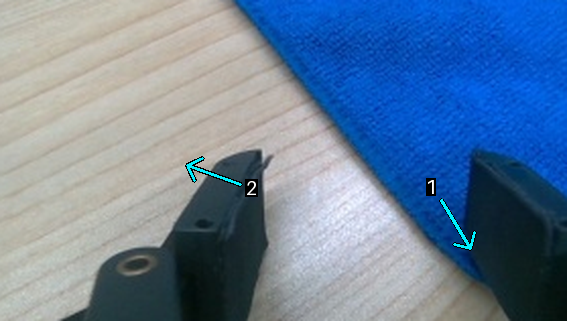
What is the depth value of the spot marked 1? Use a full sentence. The camera is separated from the spot marked 1 by 4.1 in.
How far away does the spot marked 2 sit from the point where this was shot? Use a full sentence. From where the picture was taken, the spot marked 2 is about 4.7 in away.
